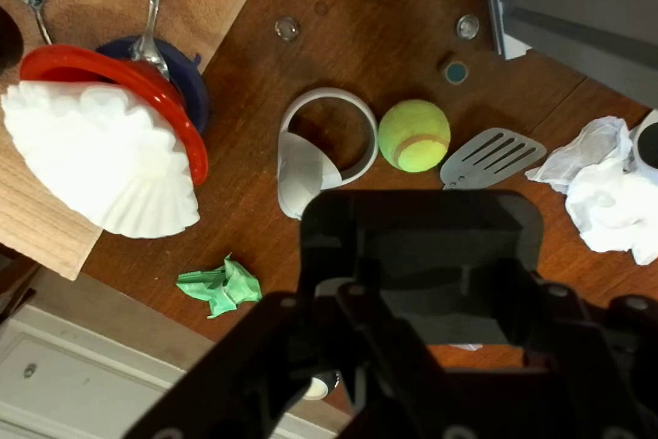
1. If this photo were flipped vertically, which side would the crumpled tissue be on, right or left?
right
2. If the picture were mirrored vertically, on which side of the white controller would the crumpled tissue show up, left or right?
right
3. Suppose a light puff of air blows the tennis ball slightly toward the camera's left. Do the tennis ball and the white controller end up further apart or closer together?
closer together
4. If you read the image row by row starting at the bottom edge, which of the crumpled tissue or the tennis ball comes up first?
the crumpled tissue
